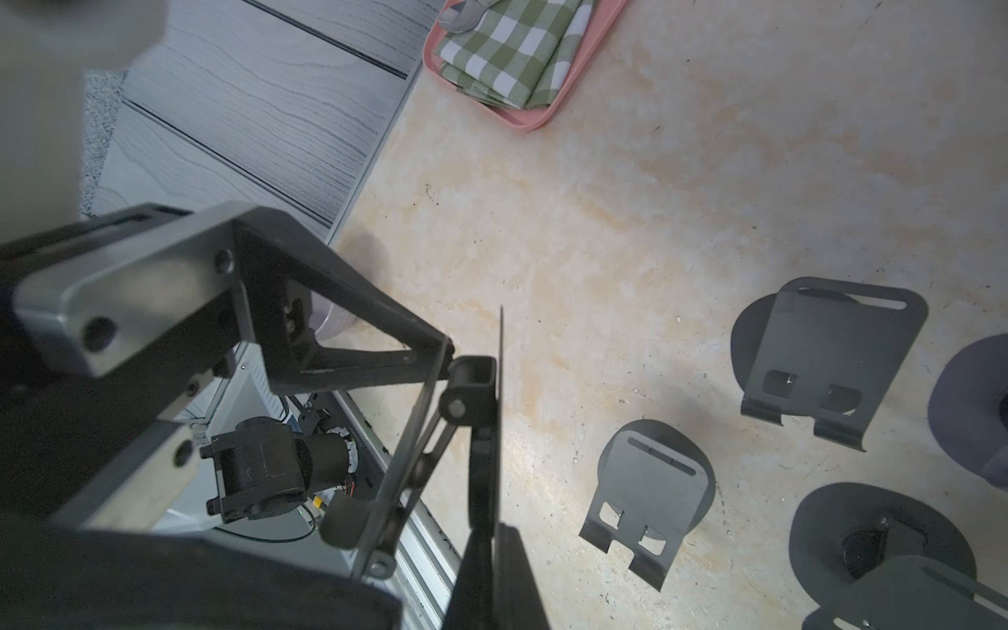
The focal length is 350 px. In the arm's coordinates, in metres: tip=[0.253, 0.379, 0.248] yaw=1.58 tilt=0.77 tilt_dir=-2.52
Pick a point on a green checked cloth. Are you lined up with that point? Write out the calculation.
Green checked cloth: at (505, 64)
Going straight down, the gripper lands at: (621, 448)
Offset right in the image ≈ -0.107 m
Offset up in the image ≈ 0.351 m
Image right, in the arm's axes = (cos(yaw), sin(yaw)) = (cos(1.58), sin(1.58)) = (-0.009, 1.000)
Image up, in the arm's axes = (-sin(yaw), cos(yaw)) = (-1.000, -0.009)
Move = offset right × image right + offset up × image up = -0.107 × (-0.009, 1.000) + 0.351 × (-1.000, -0.009) = (-0.350, -0.110) m
Goal = tip + move = (0.253, 0.379) + (-0.350, -0.110) = (-0.097, 0.269) m
Length of the move = √((-0.350)² + (-0.110)²) = 0.367 m
Lined up (within 0.02 m)? 0.367 ≥ 0.02, so no
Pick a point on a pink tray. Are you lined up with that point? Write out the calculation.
Pink tray: at (523, 121)
Going straight down, the gripper lands at: (621, 448)
Offset right in the image ≈ -0.095 m
Offset up in the image ≈ 0.296 m
Image right, in the arm's axes = (cos(yaw), sin(yaw)) = (cos(1.58), sin(1.58)) = (-0.009, 1.000)
Image up, in the arm's axes = (-sin(yaw), cos(yaw)) = (-1.000, -0.009)
Move = offset right × image right + offset up × image up = -0.095 × (-0.009, 1.000) + 0.296 × (-1.000, -0.009) = (-0.295, -0.098) m
Goal = tip + move = (0.253, 0.379) + (-0.295, -0.098) = (-0.042, 0.281) m
Length of the move = √((-0.295)² + (-0.098)²) = 0.311 m
Lined up (within 0.02 m)? 0.311 ≥ 0.02, so no
